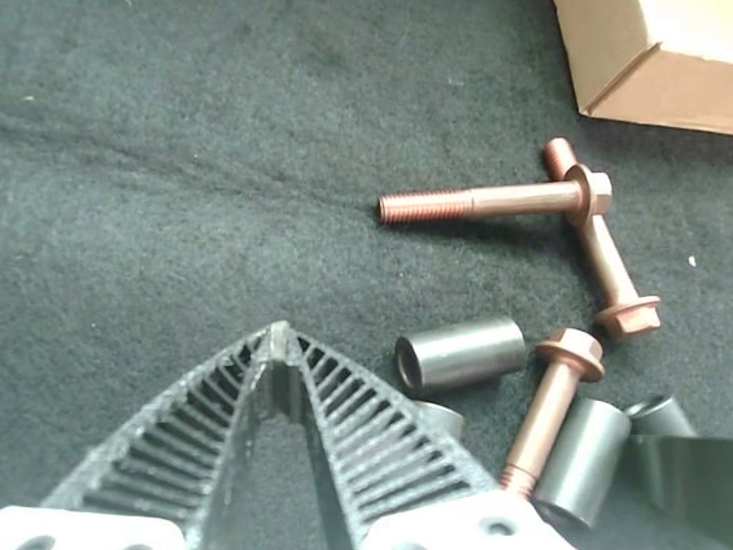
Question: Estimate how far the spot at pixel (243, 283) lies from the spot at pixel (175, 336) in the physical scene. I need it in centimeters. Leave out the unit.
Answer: 2.4

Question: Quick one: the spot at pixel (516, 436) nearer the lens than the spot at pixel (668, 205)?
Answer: Yes

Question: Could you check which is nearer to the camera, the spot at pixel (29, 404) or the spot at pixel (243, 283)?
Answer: spot at pixel (29, 404)

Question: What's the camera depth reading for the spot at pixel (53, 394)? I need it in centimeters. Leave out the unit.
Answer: 14.5

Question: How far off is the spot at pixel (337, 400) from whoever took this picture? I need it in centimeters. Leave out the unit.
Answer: 10.5

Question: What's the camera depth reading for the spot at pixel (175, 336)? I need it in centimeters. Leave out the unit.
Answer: 15.8

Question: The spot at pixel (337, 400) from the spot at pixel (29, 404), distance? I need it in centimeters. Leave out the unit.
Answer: 8.7

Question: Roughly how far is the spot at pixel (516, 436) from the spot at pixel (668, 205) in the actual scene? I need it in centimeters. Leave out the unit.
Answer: 11.2

